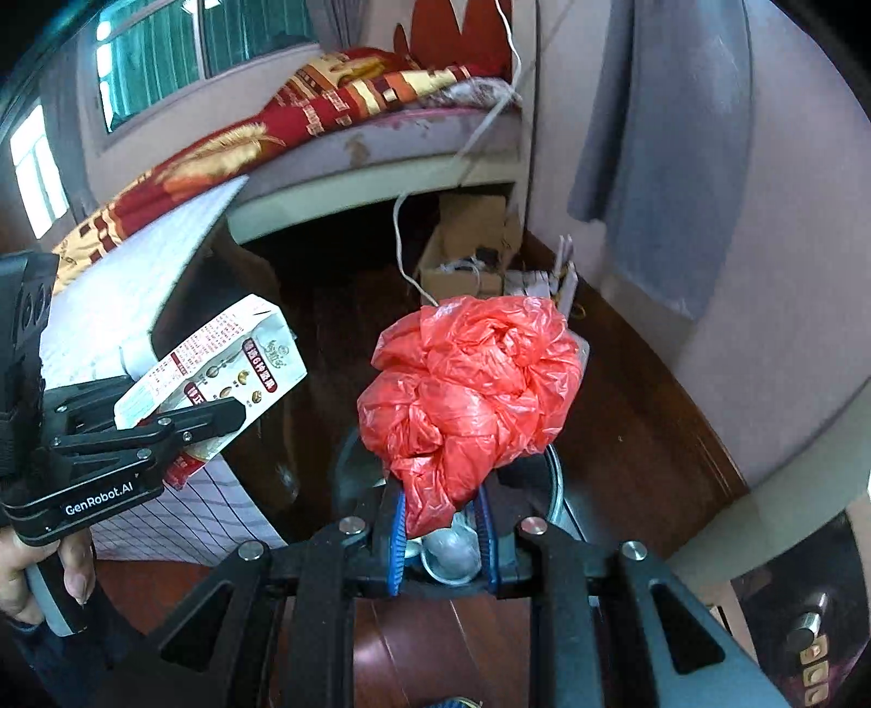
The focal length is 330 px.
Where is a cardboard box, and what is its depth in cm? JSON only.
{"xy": [473, 222], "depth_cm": 89.4}
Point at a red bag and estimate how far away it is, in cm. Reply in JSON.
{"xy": [476, 384], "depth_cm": 9.8}
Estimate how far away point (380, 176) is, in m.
0.688
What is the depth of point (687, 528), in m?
0.447
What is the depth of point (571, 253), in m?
0.790
